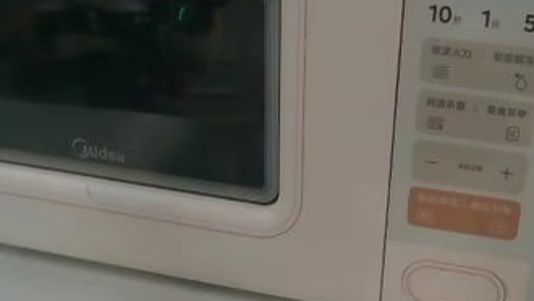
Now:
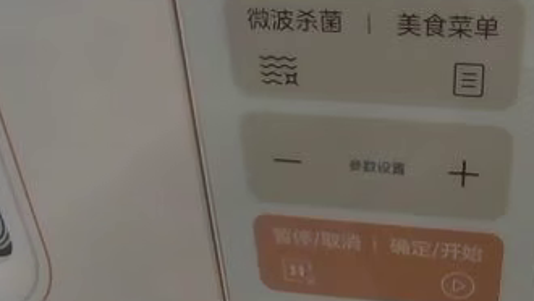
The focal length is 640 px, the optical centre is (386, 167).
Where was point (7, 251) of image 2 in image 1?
[273, 201]
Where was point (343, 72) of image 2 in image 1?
[462, 126]
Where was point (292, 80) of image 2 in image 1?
[440, 127]
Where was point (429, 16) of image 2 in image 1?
[499, 107]
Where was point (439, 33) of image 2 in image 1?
[503, 114]
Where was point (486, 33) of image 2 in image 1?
[521, 116]
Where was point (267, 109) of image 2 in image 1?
[427, 139]
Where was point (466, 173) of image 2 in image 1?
[508, 173]
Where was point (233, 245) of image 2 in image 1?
[397, 201]
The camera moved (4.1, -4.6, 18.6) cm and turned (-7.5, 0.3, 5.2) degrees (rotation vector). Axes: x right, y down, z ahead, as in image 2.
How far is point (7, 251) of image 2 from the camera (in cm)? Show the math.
Match in image 1: (273, 201)
Lens distortion: small
With the camera's turn undone = (273, 201) rotated by (7.5, -0.3, -5.2) degrees = (269, 127)
Shift in x = 269 - 7 = 262 px
Pixels from centre = 269 - 386 = -117 px
Depth = (focal length * move right - pixels from centre * move ahead) / shift = (640 * 4.1 - (-117) * 18.6) / 262 = (2624 - (-2176.2)) / 262 = 4800.2 / 262 = 18.3 cm
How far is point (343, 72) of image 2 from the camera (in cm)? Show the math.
Match in image 1: (462, 126)
Lens distortion: small
With the camera's turn undone = (462, 126) rotated by (7.5, -0.3, -5.2) degrees = (452, 34)
Shift in x = 452 - 343 = 109 px
Pixels from centre = 452 - 386 = 66 px
Depth = (focal length * move right - pixels from centre * move ahead) / shift = (640 * 4.1 - 66 * 18.6) / 109 = (2624 - 1227.6) / 109 = 1396.4 / 109 = 12.8 cm
